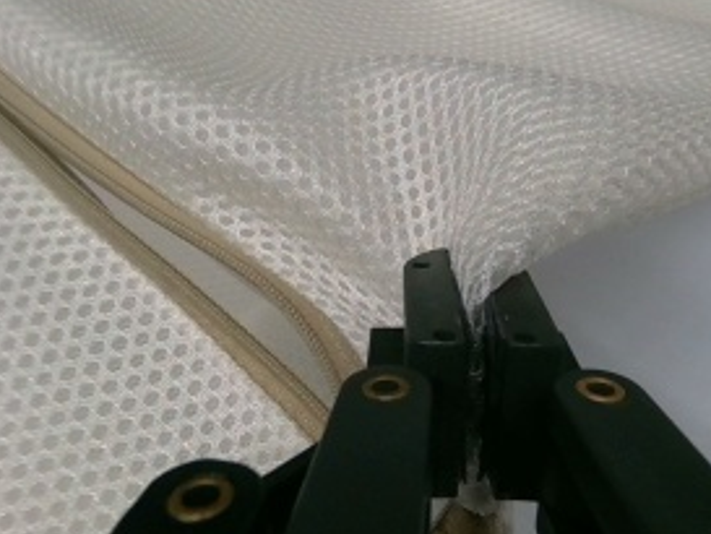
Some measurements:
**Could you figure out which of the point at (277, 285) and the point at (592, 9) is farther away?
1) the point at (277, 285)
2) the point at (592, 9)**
2

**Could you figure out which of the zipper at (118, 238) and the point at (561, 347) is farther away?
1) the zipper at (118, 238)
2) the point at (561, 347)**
1

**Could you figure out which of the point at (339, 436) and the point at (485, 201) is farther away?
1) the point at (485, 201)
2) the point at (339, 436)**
1

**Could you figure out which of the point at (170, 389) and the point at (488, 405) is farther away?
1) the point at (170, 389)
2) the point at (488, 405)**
1

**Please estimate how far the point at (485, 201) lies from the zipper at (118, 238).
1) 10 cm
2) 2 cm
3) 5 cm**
1

